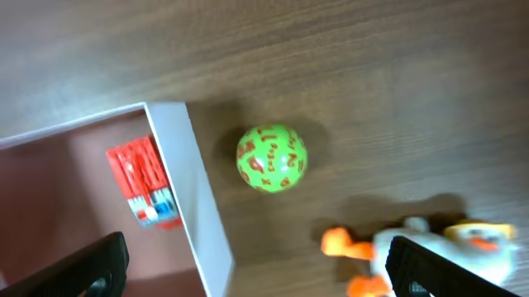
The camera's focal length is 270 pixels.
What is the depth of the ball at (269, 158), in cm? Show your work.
Physical size ≈ 6.3 cm
Edge pixels: (236, 158), (307, 158)
Size in pixels = 307 − 236 = 71 px
Distance = focal length × physical size / size in pixels = 270 × 6.3 / 71 = 24.0 cm
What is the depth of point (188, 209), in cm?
22.4
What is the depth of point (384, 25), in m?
0.265
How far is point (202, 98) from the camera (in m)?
0.284
